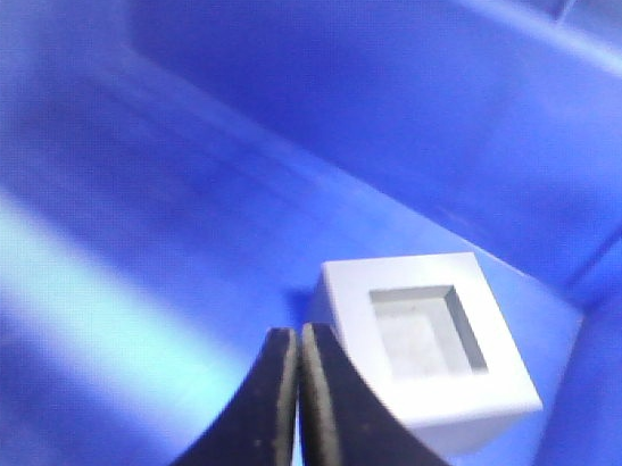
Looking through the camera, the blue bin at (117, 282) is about 38.5 centimetres away.
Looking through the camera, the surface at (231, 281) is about 39.8 centimetres away.
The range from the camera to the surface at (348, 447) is 7.5 centimetres.
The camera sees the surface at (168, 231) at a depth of 41.8 centimetres.
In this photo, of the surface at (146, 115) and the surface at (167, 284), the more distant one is the surface at (146, 115).
